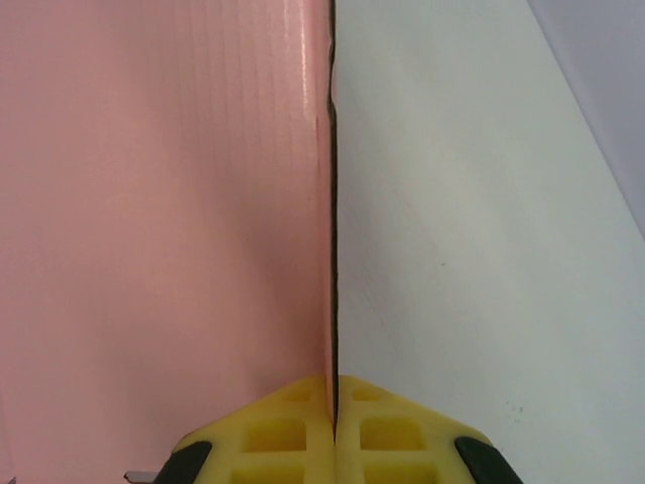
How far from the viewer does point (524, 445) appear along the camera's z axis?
0.806 feet

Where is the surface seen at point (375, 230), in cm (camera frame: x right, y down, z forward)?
(2.9, -0.6, 22.2)

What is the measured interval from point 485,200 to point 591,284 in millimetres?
130

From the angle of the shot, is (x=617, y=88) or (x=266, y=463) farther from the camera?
(x=617, y=88)

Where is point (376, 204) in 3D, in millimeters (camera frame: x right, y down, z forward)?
(30, -21, 226)

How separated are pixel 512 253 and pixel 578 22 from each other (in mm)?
265

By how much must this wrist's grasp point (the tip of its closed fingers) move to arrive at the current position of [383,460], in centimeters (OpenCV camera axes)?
(0.8, -0.2, -3.4)

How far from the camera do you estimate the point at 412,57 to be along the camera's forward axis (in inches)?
10.55

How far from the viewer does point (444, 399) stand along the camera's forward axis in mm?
222

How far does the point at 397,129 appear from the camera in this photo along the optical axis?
0.247 m

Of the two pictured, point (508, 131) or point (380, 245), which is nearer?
point (380, 245)

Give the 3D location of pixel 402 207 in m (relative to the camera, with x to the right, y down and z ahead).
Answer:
(0.047, -0.020, 0.236)

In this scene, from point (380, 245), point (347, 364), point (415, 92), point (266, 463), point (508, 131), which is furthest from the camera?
point (508, 131)

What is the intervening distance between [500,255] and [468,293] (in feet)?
0.147

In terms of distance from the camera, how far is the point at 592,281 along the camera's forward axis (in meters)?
0.320

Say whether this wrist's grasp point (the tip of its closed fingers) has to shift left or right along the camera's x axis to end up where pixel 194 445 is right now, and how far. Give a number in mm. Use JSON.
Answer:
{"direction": "left", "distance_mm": 22}

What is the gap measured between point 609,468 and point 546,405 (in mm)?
79

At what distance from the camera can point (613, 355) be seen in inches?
12.34

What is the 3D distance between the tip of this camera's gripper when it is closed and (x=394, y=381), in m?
0.126

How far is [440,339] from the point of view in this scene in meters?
0.230

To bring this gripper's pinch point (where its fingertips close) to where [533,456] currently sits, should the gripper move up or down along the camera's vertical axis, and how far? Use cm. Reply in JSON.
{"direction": "down", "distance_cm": 10.1}

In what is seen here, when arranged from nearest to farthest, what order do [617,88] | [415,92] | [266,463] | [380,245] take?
[266,463] → [380,245] → [415,92] → [617,88]

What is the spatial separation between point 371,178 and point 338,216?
0.034 m

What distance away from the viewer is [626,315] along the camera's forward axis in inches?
13.18

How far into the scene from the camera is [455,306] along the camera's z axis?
240mm

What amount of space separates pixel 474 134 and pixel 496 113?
3.7cm
